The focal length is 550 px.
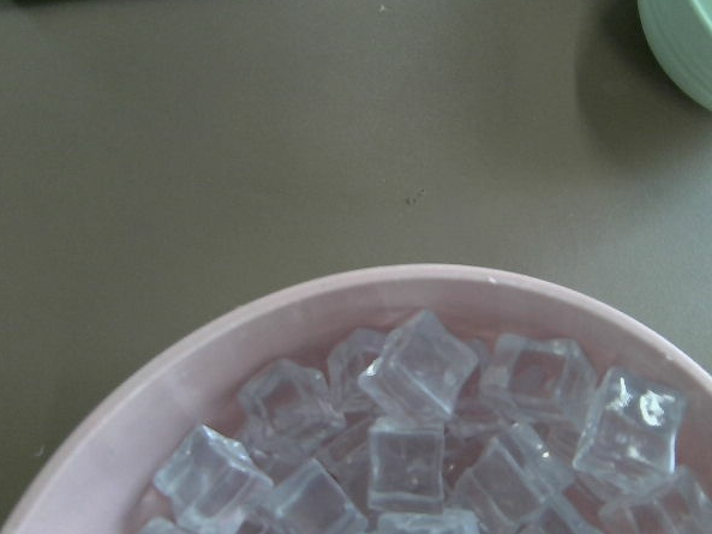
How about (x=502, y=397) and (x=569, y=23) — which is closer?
(x=502, y=397)

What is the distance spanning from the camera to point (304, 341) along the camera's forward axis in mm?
152

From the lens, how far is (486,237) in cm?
23.8

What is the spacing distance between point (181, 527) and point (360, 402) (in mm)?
60

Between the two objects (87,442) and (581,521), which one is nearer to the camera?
(87,442)

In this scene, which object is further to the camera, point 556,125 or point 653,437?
point 556,125

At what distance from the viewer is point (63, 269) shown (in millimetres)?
216

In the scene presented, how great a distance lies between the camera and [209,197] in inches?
8.95

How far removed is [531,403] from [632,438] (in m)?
0.028

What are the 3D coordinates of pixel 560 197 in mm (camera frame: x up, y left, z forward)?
(31, -91, 245)

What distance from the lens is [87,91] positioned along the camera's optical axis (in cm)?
22.8

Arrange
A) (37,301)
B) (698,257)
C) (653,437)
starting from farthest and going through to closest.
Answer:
(698,257), (37,301), (653,437)

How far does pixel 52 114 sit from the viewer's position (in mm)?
225

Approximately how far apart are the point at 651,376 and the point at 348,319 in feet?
0.255

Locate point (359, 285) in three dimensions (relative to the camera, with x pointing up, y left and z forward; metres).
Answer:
(-0.004, -0.001, 0.128)

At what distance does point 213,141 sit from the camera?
231 mm

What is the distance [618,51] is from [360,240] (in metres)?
0.155

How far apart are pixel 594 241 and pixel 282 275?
13.8 cm

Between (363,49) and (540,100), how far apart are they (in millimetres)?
84

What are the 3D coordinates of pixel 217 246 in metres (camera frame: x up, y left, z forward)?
(0.008, 0.055, 0.225)

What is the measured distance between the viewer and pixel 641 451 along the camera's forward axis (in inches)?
5.85

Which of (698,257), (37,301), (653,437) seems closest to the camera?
(653,437)

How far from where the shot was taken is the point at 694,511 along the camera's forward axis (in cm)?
15.2
